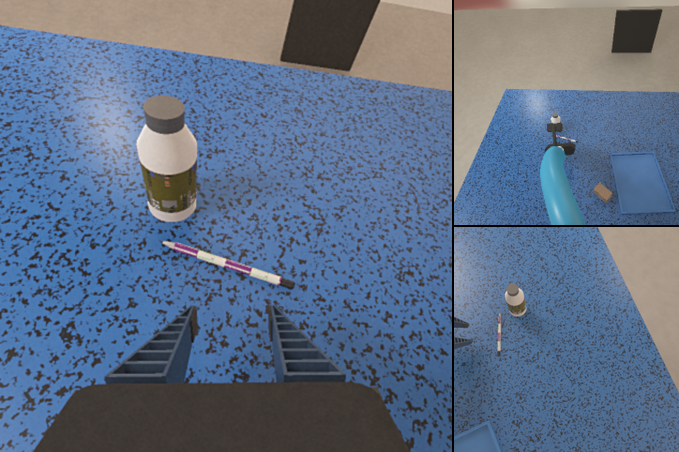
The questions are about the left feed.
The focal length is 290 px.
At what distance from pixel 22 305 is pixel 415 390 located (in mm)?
321

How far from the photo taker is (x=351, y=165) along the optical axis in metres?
0.377

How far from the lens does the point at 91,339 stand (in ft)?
0.755

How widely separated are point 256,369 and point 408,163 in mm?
347

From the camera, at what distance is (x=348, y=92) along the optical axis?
0.485 m

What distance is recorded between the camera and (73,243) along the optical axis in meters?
0.276

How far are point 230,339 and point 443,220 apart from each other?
0.968ft

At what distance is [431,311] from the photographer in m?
0.266

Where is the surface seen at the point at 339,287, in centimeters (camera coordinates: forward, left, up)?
(27.3, -11.0, -5.9)

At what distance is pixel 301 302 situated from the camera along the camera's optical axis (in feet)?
0.856

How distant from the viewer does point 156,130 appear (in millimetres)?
222

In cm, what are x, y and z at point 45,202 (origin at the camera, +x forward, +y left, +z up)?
(29.9, 17.6, 2.3)

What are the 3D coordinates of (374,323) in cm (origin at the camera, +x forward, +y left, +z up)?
(25.5, -13.5, -8.8)

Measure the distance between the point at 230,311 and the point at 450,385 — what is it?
19.2 cm

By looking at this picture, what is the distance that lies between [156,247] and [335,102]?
1.235 ft

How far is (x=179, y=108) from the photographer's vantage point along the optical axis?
22.2 centimetres

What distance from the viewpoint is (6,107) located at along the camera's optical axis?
0.376 metres
